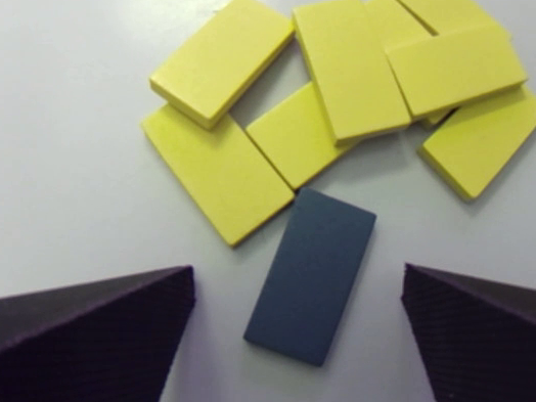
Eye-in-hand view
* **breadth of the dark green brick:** 21 mm
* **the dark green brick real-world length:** 42 mm
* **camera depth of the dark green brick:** 114 mm
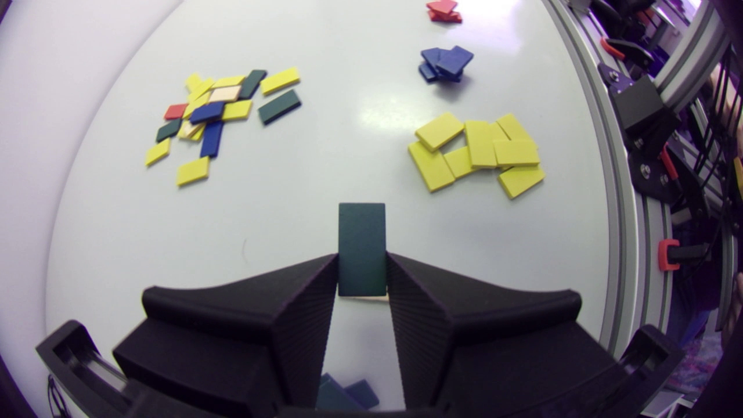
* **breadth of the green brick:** 26 mm
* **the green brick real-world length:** 53 mm
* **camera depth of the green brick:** 142 mm
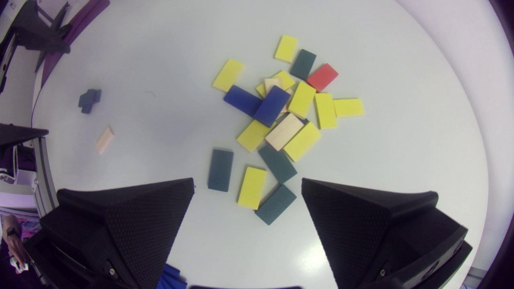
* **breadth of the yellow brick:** 21 mm
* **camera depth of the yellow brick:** 181 mm
